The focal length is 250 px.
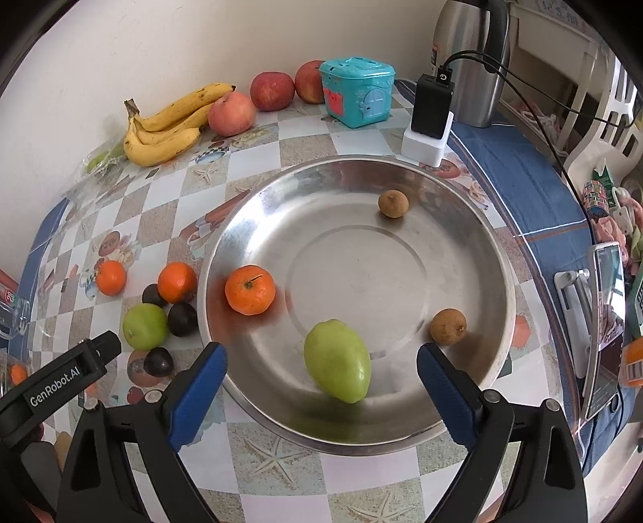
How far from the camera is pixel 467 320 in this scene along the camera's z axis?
0.531ft

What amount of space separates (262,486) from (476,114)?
1.702 feet

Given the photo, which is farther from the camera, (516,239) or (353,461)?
(516,239)

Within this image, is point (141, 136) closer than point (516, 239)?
No

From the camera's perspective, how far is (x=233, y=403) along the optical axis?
159 mm

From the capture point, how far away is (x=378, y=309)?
18.0cm

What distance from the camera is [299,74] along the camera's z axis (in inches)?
11.48

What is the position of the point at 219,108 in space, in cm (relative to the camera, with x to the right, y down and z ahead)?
(-14.2, -23.7, 26.6)

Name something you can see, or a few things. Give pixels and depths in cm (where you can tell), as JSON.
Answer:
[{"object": "steel flask", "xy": [470, 65]}, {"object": "stand", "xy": [576, 334]}, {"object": "teal toy box", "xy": [357, 91], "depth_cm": 22.9}, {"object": "green fruit", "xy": [338, 362], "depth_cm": 13.5}, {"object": "steel plate", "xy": [362, 274], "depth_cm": 19.4}, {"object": "black charger", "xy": [432, 105], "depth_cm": 18.5}]

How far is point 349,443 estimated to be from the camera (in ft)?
0.377

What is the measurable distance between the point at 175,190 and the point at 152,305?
0.175 meters

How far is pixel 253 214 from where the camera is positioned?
20.2cm

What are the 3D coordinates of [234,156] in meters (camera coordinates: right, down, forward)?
(-0.112, -0.156, 0.280)

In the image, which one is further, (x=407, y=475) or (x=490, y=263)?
(x=490, y=263)

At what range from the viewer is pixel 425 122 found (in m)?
0.209

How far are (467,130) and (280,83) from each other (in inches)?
11.57

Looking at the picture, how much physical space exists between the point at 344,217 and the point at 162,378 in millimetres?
218

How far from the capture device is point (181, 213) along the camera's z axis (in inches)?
9.76
